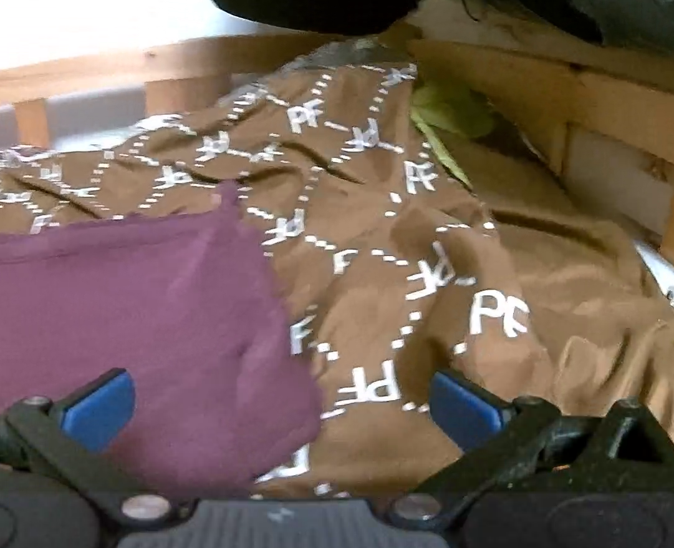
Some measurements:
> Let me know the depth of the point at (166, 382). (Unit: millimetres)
246 mm
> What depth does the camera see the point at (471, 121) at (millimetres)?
441 mm
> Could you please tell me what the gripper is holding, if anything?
Nothing; its jaws are open.
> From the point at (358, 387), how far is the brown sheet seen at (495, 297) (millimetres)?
87 mm
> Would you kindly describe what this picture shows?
An open gripper with blue pads faces a plain purple cloth and brown fabric, some of it printed with white letters and dashed lines, inside a low wooden frame.
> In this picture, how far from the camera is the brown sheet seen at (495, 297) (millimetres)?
209 mm
